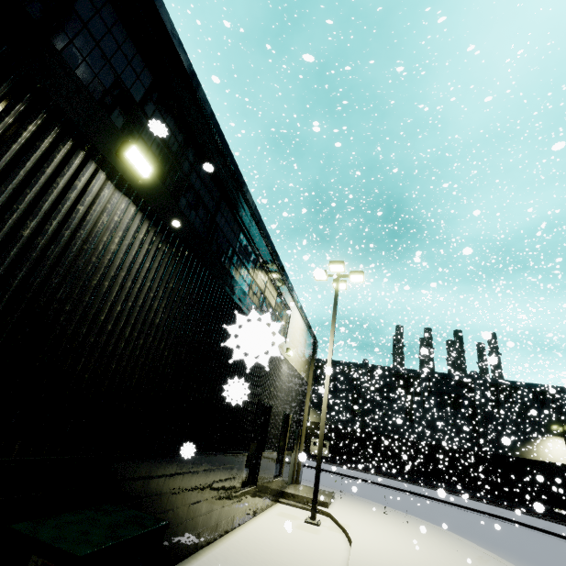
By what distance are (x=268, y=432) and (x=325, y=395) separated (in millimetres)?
2781

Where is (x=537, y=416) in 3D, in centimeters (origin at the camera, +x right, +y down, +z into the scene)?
(3794, 2003, 4363)

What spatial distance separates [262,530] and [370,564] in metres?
3.14

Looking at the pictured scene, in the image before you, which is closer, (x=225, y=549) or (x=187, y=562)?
(x=187, y=562)

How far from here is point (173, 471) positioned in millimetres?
5445

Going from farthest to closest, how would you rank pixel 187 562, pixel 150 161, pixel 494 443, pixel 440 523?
1. pixel 494 443
2. pixel 440 523
3. pixel 187 562
4. pixel 150 161

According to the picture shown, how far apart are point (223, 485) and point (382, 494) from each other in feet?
61.0

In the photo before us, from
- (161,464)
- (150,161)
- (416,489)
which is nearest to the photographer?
(150,161)

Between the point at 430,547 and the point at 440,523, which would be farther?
the point at 440,523

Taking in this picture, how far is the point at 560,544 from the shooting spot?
611 inches

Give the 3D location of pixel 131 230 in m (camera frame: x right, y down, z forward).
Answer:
(-2.21, -0.76, 4.29)

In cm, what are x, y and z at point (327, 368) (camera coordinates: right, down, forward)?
(67, 127, 435)

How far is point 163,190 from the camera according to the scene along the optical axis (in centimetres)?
490

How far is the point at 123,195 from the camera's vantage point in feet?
13.5

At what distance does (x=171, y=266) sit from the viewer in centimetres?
515

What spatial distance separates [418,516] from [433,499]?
915 centimetres

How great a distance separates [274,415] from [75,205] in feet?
32.8

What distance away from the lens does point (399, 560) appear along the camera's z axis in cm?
748

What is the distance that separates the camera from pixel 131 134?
14.5 feet

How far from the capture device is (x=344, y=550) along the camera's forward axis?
8.12m

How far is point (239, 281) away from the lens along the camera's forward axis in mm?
8159

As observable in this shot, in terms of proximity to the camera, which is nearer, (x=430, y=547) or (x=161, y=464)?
(x=161, y=464)

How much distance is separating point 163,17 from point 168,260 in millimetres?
3763
